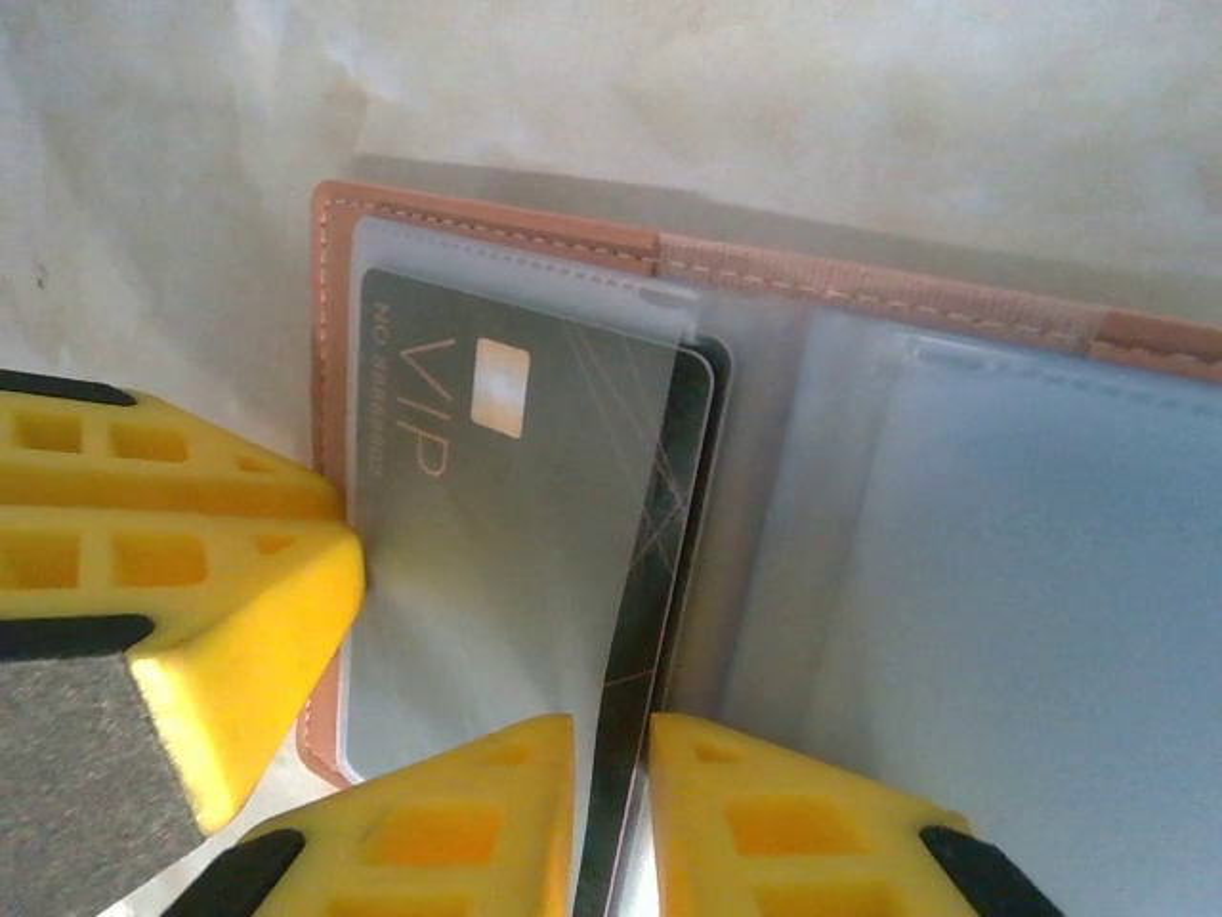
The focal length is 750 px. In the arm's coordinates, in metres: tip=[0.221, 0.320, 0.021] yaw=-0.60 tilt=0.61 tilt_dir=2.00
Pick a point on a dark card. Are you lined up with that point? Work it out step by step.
Dark card: pixel (669, 554)
Going straight down, the gripper lands at: (617, 749)
Gap right in the image ≈ 0.007 m
Gap up in the image ≈ 0.027 m
Image right, in the arm's axes = (cos(yaw), sin(yaw)) = (cos(-0.60), sin(-0.60)) = (0.825, -0.565)
Image up, in the arm's axes = (-sin(yaw), cos(yaw)) = (0.565, 0.825)
Move = gap right * image right + gap up * image up = 0.007 * (0.825, -0.565) + 0.027 * (0.565, 0.825) = (0.021, 0.018) m
New position = tip + move = (0.221, 0.320) + (0.021, 0.018) = (0.242, 0.338) m
Length of the move = sqrt(0.021^2 + 0.018^2) = 0.028 m
Lined up (within 0.02 m)? 0.028 >= 0.02, so no
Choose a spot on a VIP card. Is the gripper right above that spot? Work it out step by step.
VIP card: pixel (495, 535)
Going straight down, the gripper lands at: (617, 749)
Gap right in the image ≈ -0.018 m
Gap up in the image ≈ 0.026 m
Image right, in the arm's axes = (cos(yaw), sin(yaw)) = (cos(-0.60), sin(-0.60)) = (0.825, -0.565)
Image up, in the arm's axes = (-sin(yaw), cos(yaw)) = (0.565, 0.825)
Move = gap right * image right + gap up * image up = -0.018 * (0.825, -0.565) + 0.026 * (0.565, 0.825) = (0.000, 0.032) m
New position = tip + move = (0.221, 0.320) + (0.000, 0.032) = (0.221, 0.352) m
Length of the move = sqrt(0.000^2 + 0.032^2) = 0.032 m
Lined up (within 0.02 m)? 0.032 >= 0.02, so no
